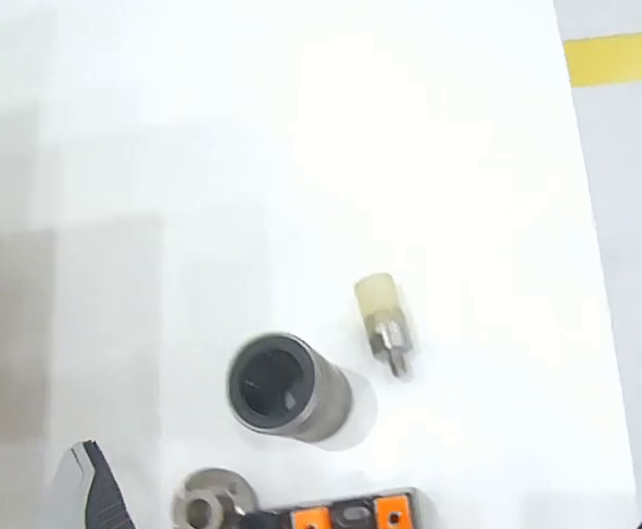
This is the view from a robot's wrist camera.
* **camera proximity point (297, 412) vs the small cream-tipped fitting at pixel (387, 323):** point (297, 412)
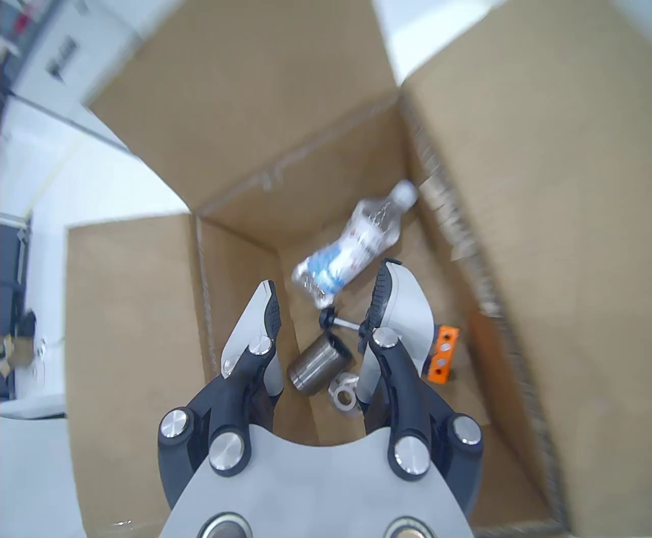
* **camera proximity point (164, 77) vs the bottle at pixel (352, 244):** point (164, 77)
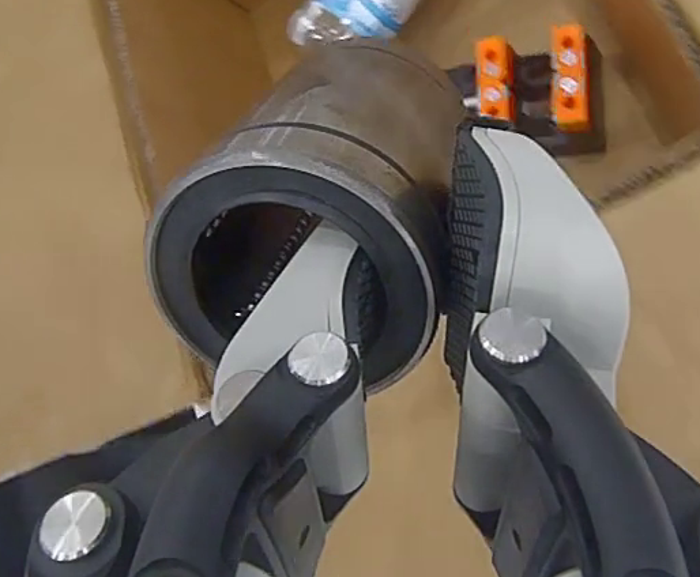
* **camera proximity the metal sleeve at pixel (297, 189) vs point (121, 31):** metal sleeve at pixel (297, 189)
